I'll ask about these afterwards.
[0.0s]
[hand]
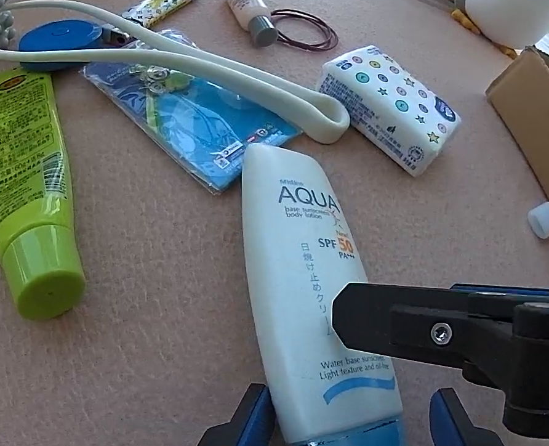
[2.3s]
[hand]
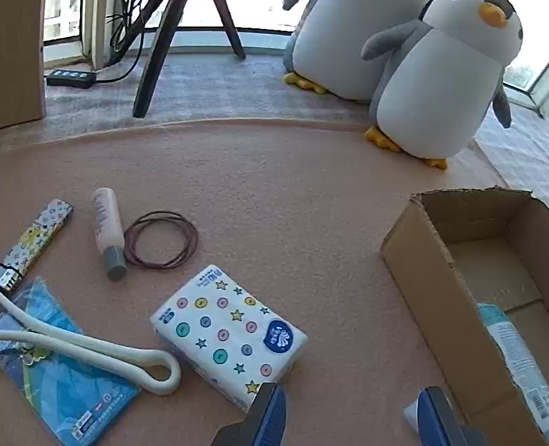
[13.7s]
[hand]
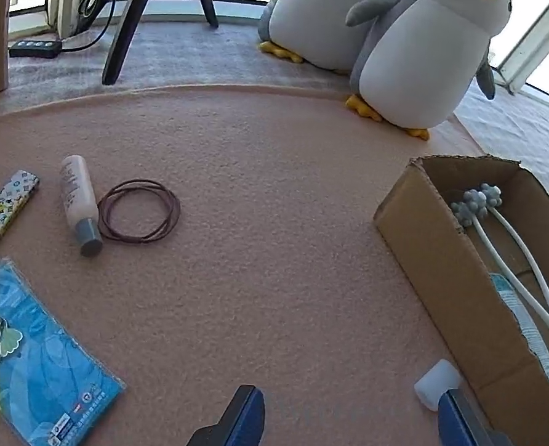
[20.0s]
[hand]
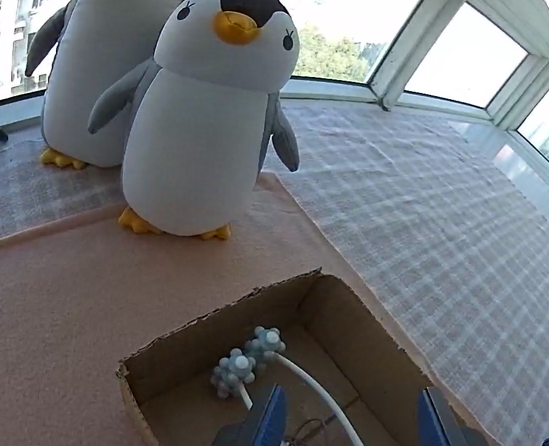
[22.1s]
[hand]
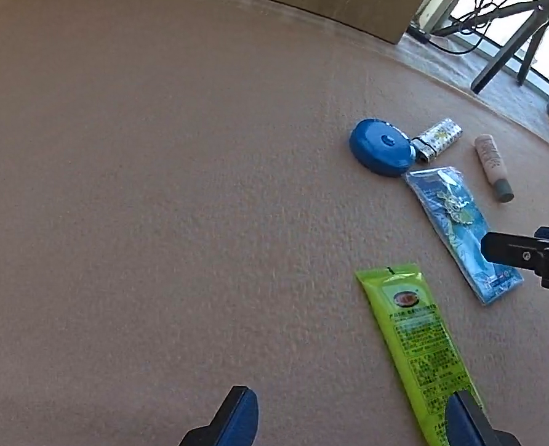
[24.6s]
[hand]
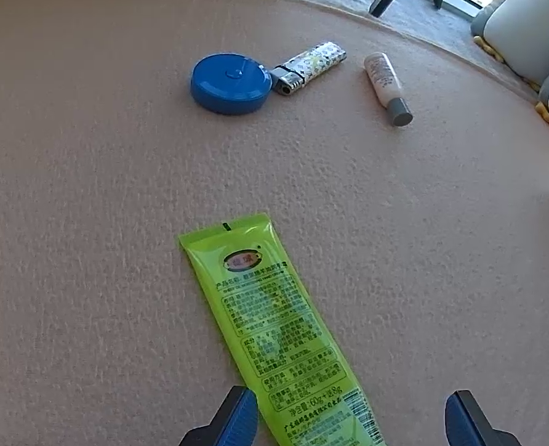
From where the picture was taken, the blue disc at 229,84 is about 8.6 in away.
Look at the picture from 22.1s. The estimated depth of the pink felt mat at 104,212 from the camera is 7.5 in.
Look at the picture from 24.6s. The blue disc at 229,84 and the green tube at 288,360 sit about 6.3 in from each other.
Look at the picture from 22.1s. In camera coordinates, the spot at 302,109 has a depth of 11.0 in.
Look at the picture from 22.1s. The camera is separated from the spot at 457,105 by 14.5 in.
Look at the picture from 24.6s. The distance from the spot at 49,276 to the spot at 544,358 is 11.6 in.
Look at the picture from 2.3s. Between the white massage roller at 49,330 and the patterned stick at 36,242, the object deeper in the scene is the patterned stick.
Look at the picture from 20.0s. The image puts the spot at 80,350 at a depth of 9.3 in.
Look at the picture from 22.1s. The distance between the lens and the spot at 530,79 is 20.3 in.
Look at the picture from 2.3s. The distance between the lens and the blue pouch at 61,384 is 7.1 in.
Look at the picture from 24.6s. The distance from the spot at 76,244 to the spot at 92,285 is 0.9 in.
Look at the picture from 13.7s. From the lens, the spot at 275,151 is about 12.2 in away.
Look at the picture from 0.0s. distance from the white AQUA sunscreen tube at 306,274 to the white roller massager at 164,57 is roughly 4.9 in
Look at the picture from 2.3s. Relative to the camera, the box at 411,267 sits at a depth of 10.1 in.
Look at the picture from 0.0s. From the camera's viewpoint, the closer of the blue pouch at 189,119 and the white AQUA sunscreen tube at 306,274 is the white AQUA sunscreen tube.
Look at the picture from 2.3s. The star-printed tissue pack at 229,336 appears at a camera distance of 7.8 in.
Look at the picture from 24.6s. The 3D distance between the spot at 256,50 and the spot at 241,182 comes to 5.1 in.
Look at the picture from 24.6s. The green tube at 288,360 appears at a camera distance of 5.7 in.
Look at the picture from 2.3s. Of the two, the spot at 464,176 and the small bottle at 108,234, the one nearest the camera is the small bottle at 108,234.
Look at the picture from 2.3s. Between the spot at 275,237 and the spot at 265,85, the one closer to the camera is the spot at 275,237.
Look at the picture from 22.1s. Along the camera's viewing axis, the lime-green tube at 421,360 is 6.9 in out.
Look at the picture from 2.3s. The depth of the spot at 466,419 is 8.1 in.
